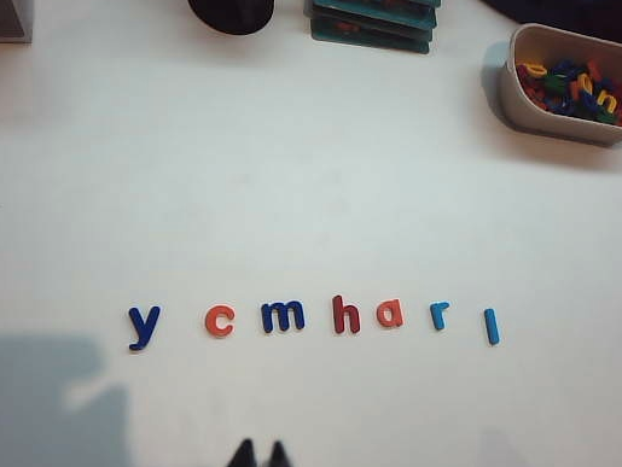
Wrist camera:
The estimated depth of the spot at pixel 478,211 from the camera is 0.535 metres.
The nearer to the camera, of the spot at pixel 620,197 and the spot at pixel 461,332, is the spot at pixel 461,332.
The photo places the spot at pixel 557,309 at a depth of 0.518 metres.
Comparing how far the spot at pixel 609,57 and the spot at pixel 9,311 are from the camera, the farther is the spot at pixel 609,57.
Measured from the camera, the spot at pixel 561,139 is 0.595 metres away.
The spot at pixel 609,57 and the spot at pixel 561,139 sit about 0.109 metres from each other.
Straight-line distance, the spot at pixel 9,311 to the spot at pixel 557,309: 0.466 metres.
